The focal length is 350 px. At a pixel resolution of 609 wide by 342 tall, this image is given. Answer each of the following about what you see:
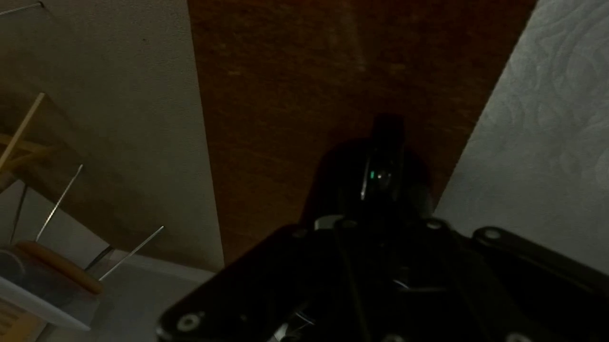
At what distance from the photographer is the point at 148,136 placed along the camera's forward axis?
1442 millimetres

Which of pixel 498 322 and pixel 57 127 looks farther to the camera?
pixel 57 127

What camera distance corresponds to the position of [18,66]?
4.375ft

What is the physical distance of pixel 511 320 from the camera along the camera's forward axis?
0.242 ft

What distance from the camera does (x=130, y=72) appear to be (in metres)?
1.232

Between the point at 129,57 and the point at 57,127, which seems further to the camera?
the point at 57,127

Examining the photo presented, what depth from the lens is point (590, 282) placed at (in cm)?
9.6

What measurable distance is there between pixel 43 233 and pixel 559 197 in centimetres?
246.5

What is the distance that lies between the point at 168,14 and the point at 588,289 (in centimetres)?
118.9

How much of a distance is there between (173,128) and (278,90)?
1.268 m

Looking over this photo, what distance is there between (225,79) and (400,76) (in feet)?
0.350

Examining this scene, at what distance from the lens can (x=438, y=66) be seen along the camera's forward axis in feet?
0.597

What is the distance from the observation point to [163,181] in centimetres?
163.2

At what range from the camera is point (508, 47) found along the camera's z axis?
167mm

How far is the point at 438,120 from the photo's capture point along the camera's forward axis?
0.670 feet

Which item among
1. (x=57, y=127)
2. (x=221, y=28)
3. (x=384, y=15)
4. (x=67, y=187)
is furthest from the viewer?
(x=67, y=187)

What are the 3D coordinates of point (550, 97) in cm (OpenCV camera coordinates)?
(12.4, -3.8, 17.8)

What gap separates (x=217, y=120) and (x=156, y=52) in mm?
1064

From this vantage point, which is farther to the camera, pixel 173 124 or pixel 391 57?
pixel 173 124

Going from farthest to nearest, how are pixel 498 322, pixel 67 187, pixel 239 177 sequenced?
pixel 67 187 > pixel 239 177 > pixel 498 322

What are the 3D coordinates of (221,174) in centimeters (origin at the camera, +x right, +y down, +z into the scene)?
(-7.1, 0.2, 28.9)

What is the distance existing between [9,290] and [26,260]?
13.5cm

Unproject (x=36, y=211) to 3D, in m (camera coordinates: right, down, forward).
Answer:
(-1.553, 0.224, 2.010)
